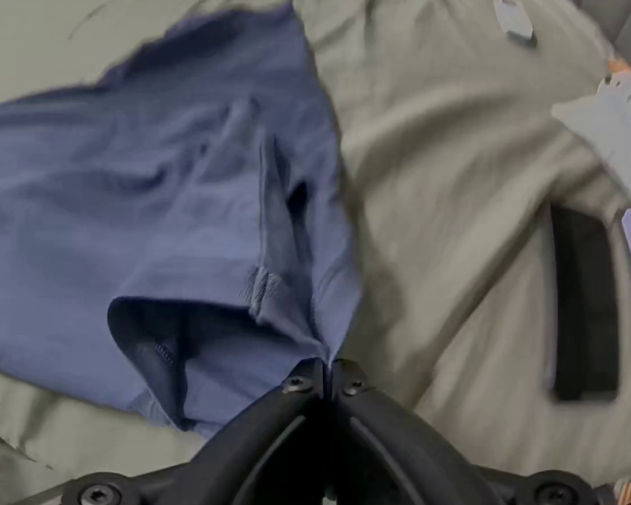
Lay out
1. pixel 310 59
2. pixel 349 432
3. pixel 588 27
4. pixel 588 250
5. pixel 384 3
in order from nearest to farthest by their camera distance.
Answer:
pixel 349 432, pixel 588 250, pixel 310 59, pixel 384 3, pixel 588 27

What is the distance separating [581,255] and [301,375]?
0.209 metres

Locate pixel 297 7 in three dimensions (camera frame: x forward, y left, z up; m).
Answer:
(0.285, 0.023, 0.261)

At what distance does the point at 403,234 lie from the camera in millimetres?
187

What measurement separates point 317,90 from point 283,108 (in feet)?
0.103

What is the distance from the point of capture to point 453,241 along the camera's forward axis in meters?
0.183

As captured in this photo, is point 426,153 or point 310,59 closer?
point 426,153

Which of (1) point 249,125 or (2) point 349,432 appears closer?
(2) point 349,432

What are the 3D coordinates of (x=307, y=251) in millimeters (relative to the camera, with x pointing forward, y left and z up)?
(169, 4, 1)

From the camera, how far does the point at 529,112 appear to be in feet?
0.765

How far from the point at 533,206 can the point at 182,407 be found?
9.61 inches

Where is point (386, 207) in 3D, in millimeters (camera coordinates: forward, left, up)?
(195, -43, 27)

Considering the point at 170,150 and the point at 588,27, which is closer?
the point at 170,150

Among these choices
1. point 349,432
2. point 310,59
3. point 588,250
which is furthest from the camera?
point 310,59

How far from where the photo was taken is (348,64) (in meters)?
0.248

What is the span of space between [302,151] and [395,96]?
0.099m

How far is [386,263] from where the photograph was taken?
0.590 ft

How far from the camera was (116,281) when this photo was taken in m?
0.168

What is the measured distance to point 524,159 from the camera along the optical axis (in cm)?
20.9

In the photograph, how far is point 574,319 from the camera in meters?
0.164

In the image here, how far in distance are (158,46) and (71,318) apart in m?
0.234

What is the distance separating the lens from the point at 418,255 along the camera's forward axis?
0.181 metres

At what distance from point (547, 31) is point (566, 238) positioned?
0.346m
